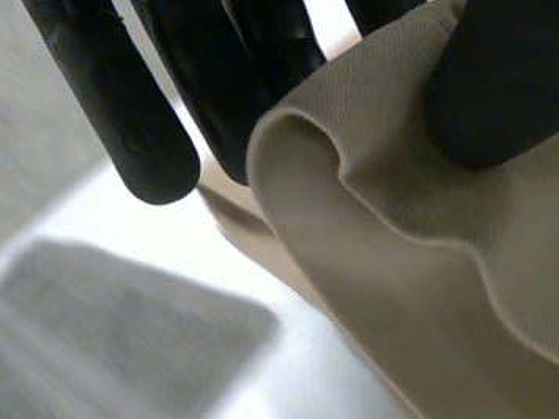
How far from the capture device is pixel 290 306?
12.07 inches

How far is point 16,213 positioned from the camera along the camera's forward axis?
2.189ft

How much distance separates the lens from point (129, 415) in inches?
11.90

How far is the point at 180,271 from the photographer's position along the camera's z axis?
0.383m

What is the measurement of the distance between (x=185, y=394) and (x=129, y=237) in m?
0.183

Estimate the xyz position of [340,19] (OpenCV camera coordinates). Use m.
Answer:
(0.059, -0.180, 0.578)

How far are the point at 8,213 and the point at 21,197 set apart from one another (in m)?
0.021

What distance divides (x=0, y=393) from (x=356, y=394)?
22.0 cm

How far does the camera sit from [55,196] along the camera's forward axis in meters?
0.677

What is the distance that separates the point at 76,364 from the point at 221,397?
106 mm

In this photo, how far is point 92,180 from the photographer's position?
26.15 inches

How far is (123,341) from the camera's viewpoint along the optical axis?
350mm

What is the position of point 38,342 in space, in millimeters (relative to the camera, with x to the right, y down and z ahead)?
(-142, 79, 380)

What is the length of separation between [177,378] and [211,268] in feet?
0.259

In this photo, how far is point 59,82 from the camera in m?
0.644

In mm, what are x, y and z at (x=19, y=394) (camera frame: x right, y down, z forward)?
(-139, 100, 347)

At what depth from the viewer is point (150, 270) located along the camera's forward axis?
0.401 m
